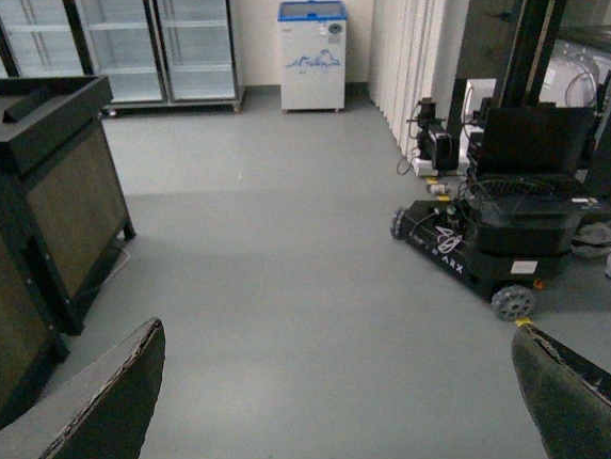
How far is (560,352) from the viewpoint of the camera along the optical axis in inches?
3.34

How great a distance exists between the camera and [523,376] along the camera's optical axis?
9.5 centimetres

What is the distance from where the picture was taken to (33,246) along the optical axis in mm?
1137

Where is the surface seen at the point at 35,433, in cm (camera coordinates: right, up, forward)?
(-4.1, -3.1, 6.3)

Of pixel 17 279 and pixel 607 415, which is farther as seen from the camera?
pixel 17 279

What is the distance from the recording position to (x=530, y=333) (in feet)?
0.307

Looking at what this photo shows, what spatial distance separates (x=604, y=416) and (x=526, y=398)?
23 millimetres

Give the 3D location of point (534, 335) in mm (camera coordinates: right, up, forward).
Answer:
(50, -23, 92)

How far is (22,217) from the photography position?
43.46 inches

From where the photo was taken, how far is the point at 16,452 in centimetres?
6.0

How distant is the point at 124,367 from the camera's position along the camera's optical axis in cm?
7.9

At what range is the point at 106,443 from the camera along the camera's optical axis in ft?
0.245

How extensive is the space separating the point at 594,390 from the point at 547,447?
0.071 ft

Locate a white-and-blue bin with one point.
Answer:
(314, 54)

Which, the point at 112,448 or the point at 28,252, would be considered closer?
the point at 112,448

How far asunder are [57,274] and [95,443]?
133.1cm

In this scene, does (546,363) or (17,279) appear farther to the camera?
(17,279)
